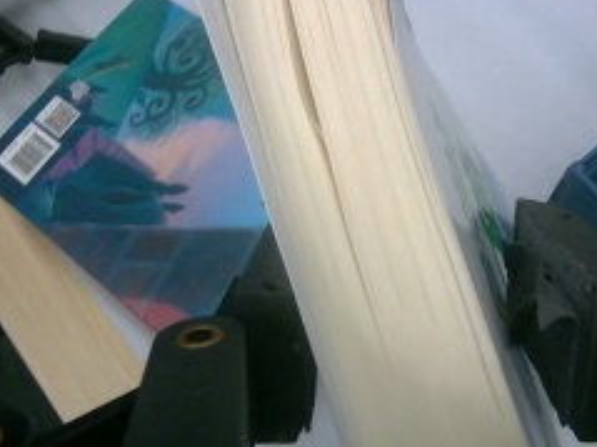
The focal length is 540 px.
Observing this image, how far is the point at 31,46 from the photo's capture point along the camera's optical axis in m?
0.391

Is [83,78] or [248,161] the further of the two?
[83,78]

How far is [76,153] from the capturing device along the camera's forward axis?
0.357m

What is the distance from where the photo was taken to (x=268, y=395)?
0.259 ft

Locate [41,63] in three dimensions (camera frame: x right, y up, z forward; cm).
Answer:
(-19.8, 12.5, 44.8)

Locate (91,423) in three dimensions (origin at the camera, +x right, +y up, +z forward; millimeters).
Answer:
(-23, -23, 66)

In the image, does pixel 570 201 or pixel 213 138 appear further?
pixel 213 138

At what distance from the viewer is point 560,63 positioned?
1.159 ft

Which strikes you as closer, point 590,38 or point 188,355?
point 188,355

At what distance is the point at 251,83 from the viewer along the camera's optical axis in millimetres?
77

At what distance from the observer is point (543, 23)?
0.366 metres

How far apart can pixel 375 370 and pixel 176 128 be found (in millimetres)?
298

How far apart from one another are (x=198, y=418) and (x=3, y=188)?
1.153 ft

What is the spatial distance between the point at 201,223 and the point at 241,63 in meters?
0.252

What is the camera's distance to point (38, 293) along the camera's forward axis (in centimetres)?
40.6

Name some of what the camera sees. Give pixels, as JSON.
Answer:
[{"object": "thick book", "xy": [340, 158]}]

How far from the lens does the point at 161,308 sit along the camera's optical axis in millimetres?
314

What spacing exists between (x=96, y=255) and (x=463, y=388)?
0.972ft
